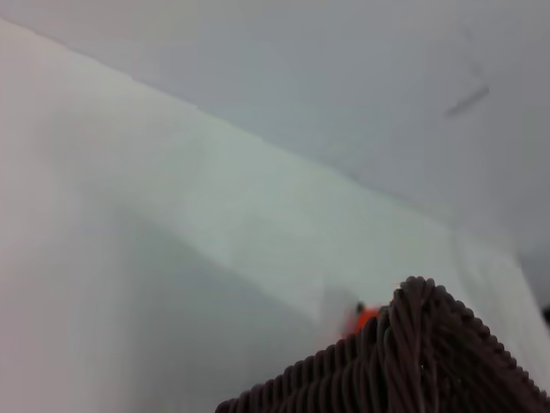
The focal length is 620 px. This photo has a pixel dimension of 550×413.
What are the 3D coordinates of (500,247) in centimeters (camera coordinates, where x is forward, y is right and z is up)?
(79.5, 28.5, -5.2)

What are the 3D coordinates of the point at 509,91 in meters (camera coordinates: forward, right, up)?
(0.542, 0.200, 0.098)

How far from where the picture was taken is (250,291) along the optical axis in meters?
0.41

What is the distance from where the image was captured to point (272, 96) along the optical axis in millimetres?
493

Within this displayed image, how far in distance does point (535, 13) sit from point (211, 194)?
275 mm

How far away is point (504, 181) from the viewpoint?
66.5 cm

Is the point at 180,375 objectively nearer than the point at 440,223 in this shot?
Yes

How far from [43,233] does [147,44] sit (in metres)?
0.17

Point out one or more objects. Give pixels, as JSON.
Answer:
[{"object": "orange", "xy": [362, 320]}, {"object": "basket", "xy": [414, 403]}]

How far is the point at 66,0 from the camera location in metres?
0.39

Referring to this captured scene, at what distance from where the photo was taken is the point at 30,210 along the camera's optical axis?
32.9 cm

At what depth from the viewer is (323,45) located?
459 millimetres

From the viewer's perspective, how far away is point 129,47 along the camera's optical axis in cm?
42.8

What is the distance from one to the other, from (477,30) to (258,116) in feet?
0.58

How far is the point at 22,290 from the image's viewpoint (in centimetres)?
30.2

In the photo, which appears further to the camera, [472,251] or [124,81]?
[472,251]

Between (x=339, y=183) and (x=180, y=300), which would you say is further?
(x=339, y=183)

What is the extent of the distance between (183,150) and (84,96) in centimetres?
7.8
